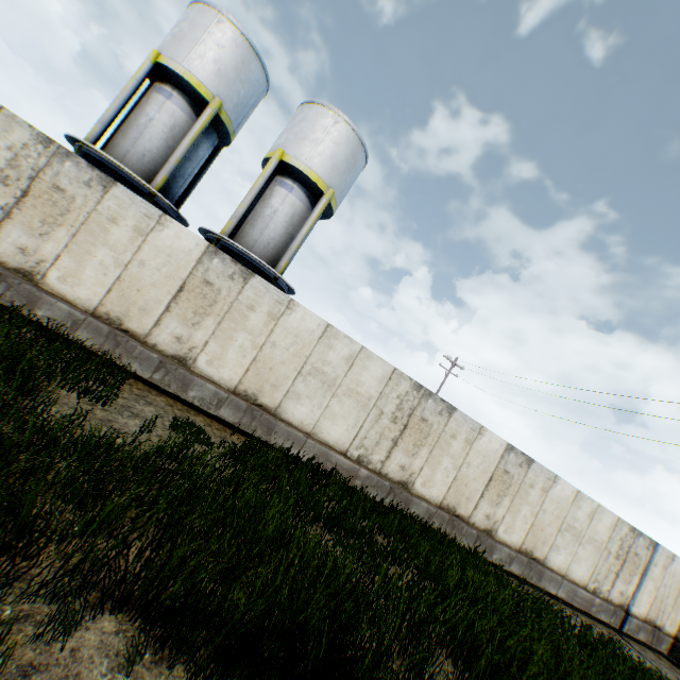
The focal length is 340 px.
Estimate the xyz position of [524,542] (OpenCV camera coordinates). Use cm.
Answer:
(635, 697, 1170)

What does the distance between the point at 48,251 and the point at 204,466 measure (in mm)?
6306

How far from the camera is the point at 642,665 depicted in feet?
30.2

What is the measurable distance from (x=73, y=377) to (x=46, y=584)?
4.55 meters

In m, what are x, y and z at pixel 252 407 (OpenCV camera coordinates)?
(-2.32, 1.78, 8.98)

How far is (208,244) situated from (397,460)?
26.4 feet

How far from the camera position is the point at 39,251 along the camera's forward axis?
7.61m

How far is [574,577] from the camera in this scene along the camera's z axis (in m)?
12.4

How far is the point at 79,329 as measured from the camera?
25.7 ft

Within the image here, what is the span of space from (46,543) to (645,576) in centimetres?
1952

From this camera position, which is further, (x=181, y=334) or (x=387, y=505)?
(x=387, y=505)

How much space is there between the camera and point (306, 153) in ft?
48.5

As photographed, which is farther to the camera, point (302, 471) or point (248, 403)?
point (248, 403)

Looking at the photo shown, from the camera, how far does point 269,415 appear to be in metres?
9.12

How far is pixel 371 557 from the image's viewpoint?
228 inches

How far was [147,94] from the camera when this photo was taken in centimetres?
1373

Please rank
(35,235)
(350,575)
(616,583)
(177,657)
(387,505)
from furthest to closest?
1. (616,583)
2. (387,505)
3. (35,235)
4. (350,575)
5. (177,657)

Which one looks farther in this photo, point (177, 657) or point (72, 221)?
point (72, 221)

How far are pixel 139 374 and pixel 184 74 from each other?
40.6 ft

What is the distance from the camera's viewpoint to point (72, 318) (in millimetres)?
7805

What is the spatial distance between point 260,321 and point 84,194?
4.86 m

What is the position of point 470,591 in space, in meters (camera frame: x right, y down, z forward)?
(2.50, 4.82, 6.52)

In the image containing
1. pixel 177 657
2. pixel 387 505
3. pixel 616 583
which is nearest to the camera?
pixel 177 657
